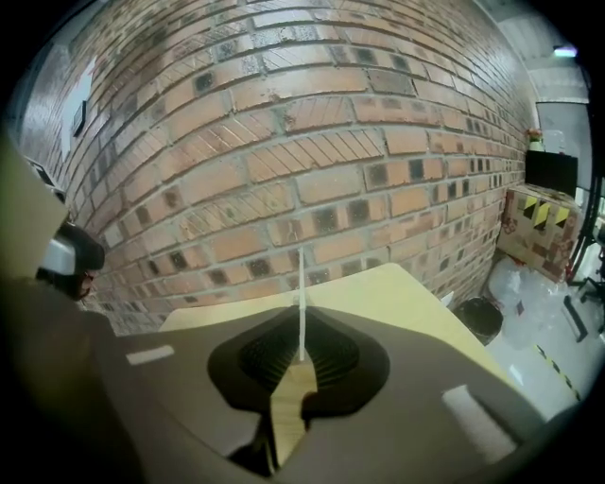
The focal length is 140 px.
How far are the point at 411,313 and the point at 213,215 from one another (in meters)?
0.38

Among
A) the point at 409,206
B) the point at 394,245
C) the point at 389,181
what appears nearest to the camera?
the point at 389,181

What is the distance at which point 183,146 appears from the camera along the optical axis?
180 millimetres

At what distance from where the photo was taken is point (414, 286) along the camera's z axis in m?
0.22

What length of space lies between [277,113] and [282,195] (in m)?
0.13

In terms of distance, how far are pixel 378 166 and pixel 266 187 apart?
20.4 cm

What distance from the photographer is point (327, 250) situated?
279 millimetres

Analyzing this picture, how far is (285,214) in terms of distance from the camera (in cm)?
24.5

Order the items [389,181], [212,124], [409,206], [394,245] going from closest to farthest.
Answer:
[212,124]
[389,181]
[409,206]
[394,245]

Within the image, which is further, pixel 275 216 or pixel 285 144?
pixel 275 216

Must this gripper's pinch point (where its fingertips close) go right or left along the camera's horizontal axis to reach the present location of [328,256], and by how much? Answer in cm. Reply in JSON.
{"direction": "right", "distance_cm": 6.0}

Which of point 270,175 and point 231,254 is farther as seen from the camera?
point 231,254

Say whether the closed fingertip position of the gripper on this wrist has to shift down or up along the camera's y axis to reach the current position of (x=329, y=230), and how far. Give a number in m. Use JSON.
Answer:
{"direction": "up", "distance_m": 0.066}

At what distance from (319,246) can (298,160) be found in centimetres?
15.9

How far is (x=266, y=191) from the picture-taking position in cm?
22.7

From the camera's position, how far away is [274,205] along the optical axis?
0.780 ft

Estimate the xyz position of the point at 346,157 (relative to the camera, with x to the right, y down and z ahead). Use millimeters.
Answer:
(74, -135, 218)

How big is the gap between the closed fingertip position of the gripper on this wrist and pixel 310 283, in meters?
0.20

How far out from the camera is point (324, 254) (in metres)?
0.28

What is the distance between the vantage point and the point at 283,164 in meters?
0.21

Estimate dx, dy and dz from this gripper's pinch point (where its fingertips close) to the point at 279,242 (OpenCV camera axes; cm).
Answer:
(-3.6, -4.3, 15.7)

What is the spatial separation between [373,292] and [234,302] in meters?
0.31

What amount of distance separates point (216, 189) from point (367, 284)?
0.34m

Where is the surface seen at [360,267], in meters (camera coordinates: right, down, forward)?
(0.131, 0.067, 0.305)

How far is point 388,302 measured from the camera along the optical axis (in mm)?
217

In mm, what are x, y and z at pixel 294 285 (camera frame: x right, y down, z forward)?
(-18, 108, 305)
